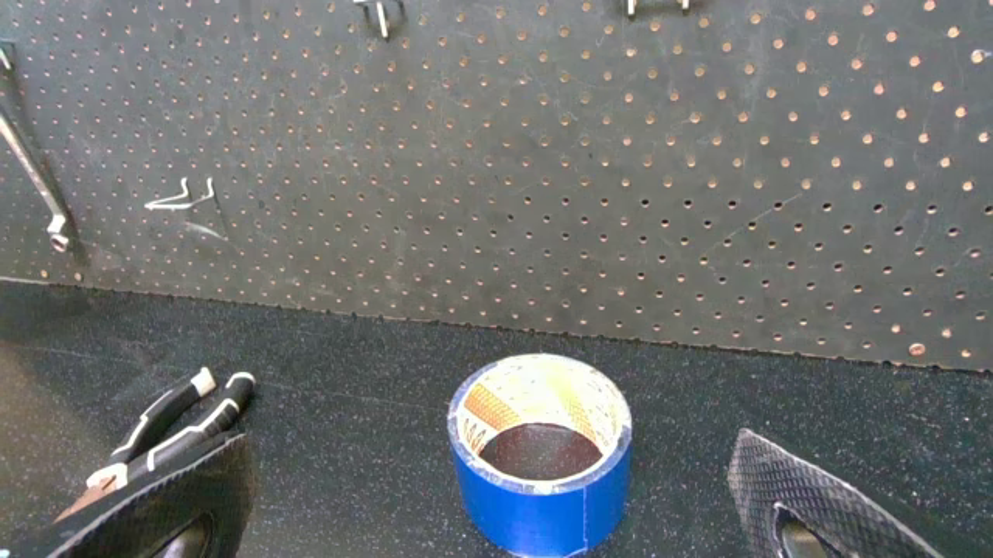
up-down alignment to the tape roll at (540, 454), tool frame: 15 centimeters down
L/R offset from the gripper to the pliers at (157, 416): 22 centimeters left
the pliers at (157, 416) forward separation from fingertips along the tool axis: 17 centimeters
TCP to the tape roll at (540, 454) along tool axis: 14 centimeters
